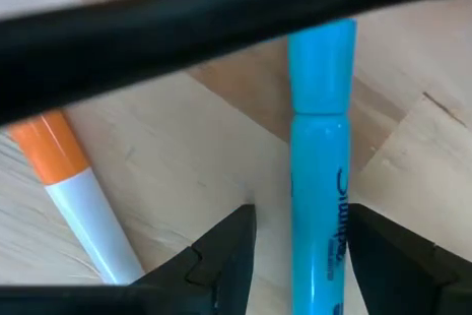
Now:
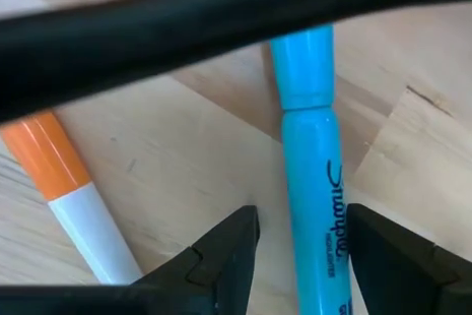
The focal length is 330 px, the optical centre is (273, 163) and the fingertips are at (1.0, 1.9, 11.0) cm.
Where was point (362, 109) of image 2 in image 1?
[374, 113]
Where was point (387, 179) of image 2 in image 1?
[389, 185]
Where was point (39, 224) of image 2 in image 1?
[36, 202]
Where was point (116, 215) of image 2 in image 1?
[113, 201]
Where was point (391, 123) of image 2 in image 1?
[401, 129]
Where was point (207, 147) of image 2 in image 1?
[209, 141]
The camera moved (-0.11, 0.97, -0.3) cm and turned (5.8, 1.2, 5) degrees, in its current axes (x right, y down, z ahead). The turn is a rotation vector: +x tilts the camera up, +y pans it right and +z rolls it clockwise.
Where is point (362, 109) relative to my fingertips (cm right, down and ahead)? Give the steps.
Match in image 1: (374, 113)
Lens distortion: small
Without the rotation = (374, 113) rotated by (-5.8, -1.2, -5) degrees = (362, 139)
Parallax in y = 139 − 109 = 30 px
Pixels from centre = 139 − 163 = -24 px
Depth = (focal length × move down − pixels from centre × move ahead) ÷ parallax = (330 × 0.97 − (-24) × (-0.3)) ÷ 30 = (320.1 − 7.2) ÷ 30 = 312.9 ÷ 30 = 10.4 cm
Right of the camera = (x − centre x) × depth ÷ focal length = (362 − 273) × 10.4 ÷ 330 = 2.8 cm
Down from the camera = (y − centre y) × depth ÷ focal length = (109 − 163) × 10.4 ÷ 330 = -1.7 cm
From the fingertips = (right, down, depth) − fingertips = (2.8, -1.7, 10.4) − (1.0, 1.9, 11.0) = (1.8, -3.6, -0.6) cm
Between the fingers? no
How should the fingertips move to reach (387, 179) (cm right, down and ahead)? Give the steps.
Match in image 1: (389, 185)
Lens distortion: small
Without the rotation = (389, 185) rotated by (-5.8, -1.2, -5) degrees = (385, 209)
Parallax in y = 209 − 179 = 30 px
Pixels from centre = 209 − 163 = 46 px
Depth = (focal length × move down − pixels from centre × move ahead) ÷ parallax = (330 × 0.97 − 46 × (-0.3)) ÷ 30 = (320.1 − (-13.8)) ÷ 30 = 333.9 ÷ 30 = 11.1 cm
Right of the camera = (x − centre x) × depth ÷ focal length = (387 − 273) × 11.1 ÷ 330 = 3.8 cm
Down from the camera = (y − centre y) × depth ÷ focal length = (179 − 163) × 11.1 ÷ 330 = 0.5 cm
From the fingertips = (right, down, depth) − fingertips = (3.8, 0.5, 11.1) − (1.0, 1.9, 11.0) = (2.8, -1.4, 0.1) cm
Between the fingers? maybe
